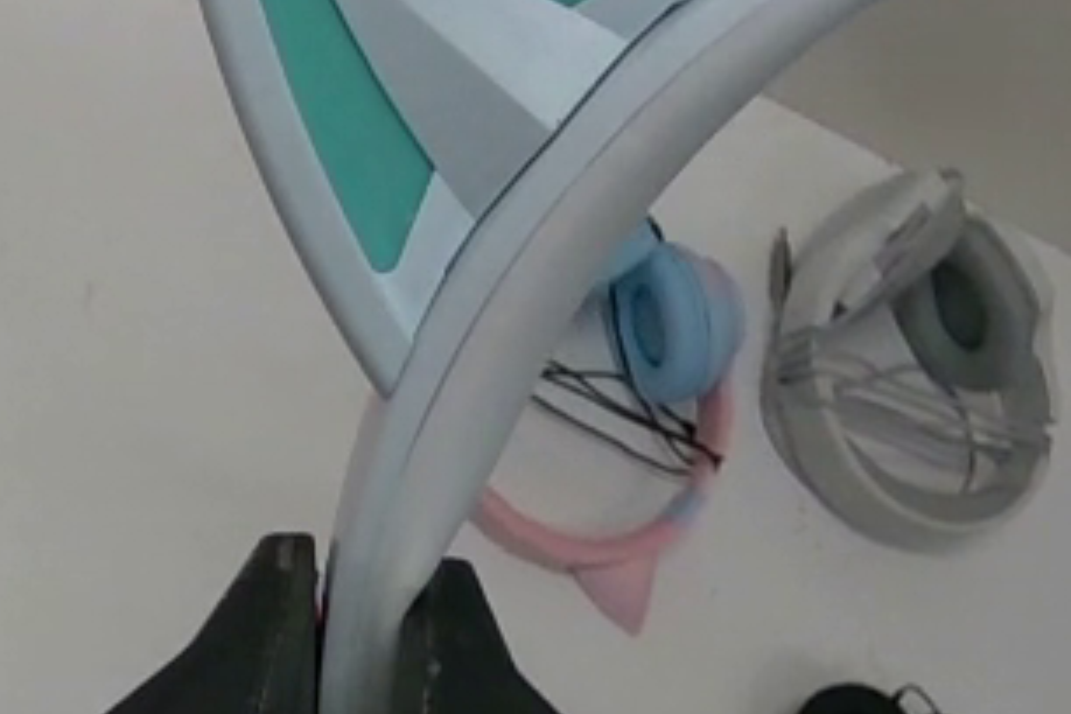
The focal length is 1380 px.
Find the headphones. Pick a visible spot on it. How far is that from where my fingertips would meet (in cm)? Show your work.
Where the fingertips would meet: pixel (370, 576), depth ~ 14.9 cm
Headphones: pixel (866, 428), depth ~ 84.1 cm
Ahead = object depth - fingertip depth = 84.1 - 14.9 = 69.2 cm
Right of the fingertips ~ 27.5 cm
Down from the fingertips ~ -1.2 cm
Distance = sqrt(ahead**2 + right**2 + down**2) = sqrt(69.2**2 + 27.5**2 + (-1.2)**2) = 74.5 cm
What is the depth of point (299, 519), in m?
0.68
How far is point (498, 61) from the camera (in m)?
0.12
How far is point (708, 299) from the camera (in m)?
0.74
